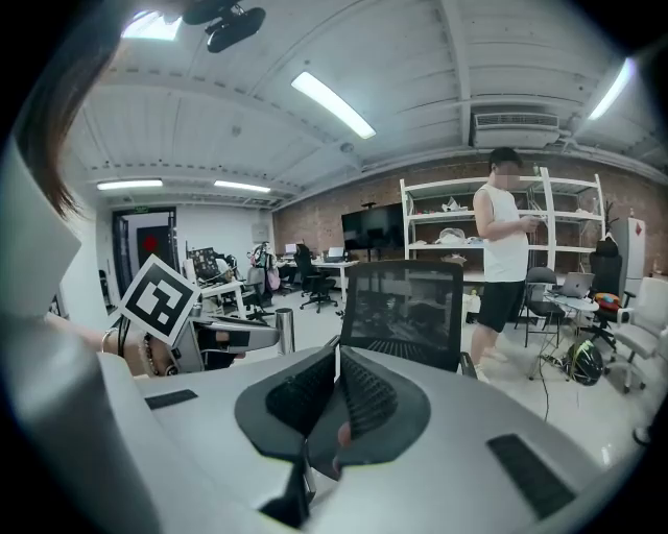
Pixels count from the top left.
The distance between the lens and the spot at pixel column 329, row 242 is 4.05 metres.
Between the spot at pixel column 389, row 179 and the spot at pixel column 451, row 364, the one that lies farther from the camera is the spot at pixel column 389, row 179.
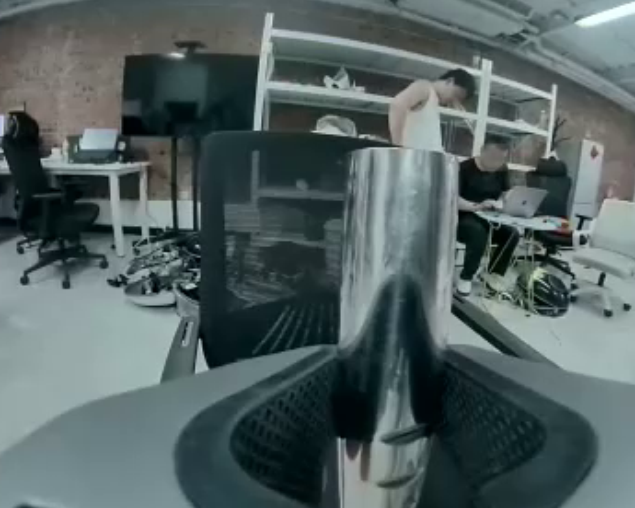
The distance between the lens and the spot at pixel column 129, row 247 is 2.62 metres.
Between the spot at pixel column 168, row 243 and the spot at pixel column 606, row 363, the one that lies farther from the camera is the spot at pixel column 168, row 243.
